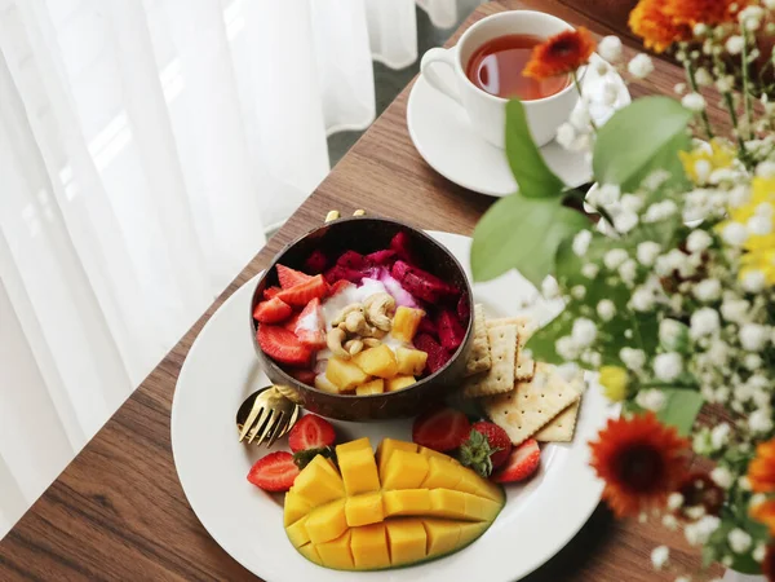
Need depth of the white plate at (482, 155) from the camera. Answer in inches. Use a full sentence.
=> From the viewpoint of this photo, the white plate at (482, 155) is 39.6 inches away.
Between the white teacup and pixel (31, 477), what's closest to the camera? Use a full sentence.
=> Of the two, the white teacup and pixel (31, 477), the one nearest the camera is the white teacup.
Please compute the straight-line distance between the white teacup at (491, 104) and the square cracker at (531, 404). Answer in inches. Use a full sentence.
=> Between the white teacup at (491, 104) and the square cracker at (531, 404), the distance is 8.0 inches.
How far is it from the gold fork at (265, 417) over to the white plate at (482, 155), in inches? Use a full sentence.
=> Between the gold fork at (265, 417) and the white plate at (482, 155), the distance is 9.6 inches.
